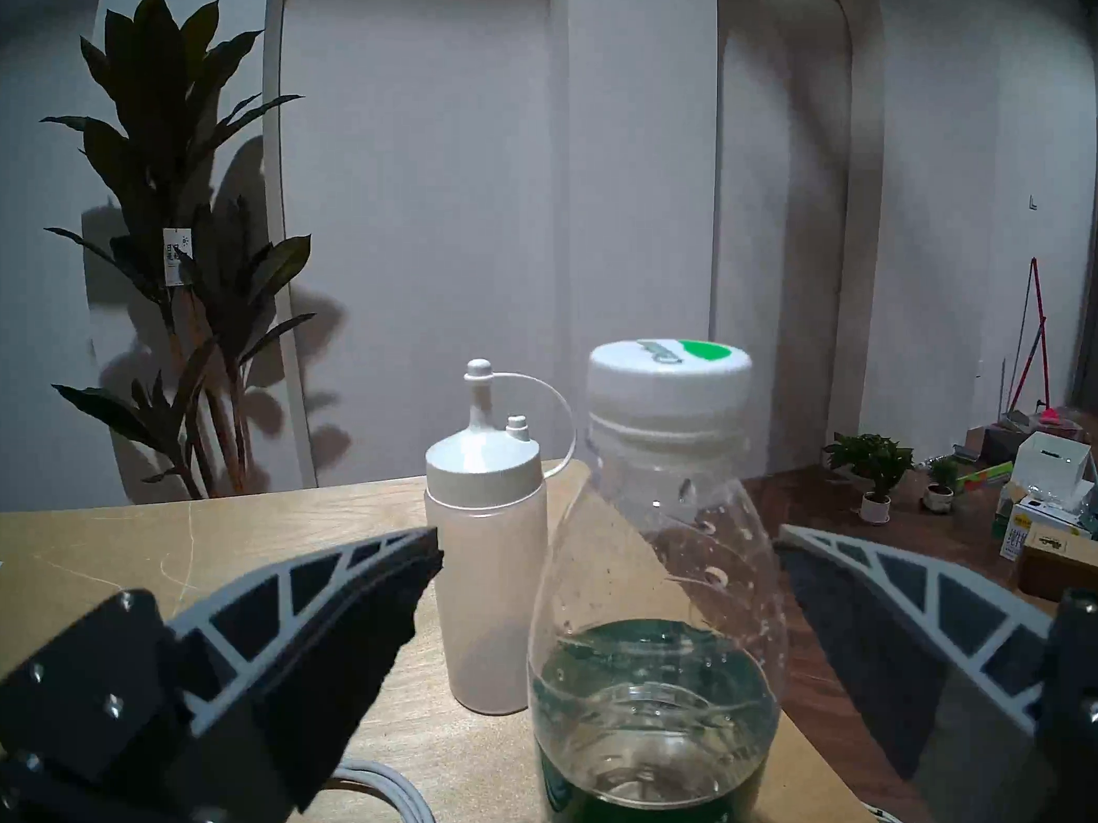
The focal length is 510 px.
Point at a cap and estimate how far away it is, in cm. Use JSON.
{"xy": [486, 464], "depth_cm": 19.5}
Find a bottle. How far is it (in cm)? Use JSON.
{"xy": [657, 630], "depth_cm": 9.5}
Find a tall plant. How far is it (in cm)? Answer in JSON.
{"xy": [161, 69], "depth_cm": 77.2}
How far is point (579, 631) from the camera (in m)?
0.100
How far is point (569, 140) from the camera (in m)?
1.417
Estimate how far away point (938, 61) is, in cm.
190.8
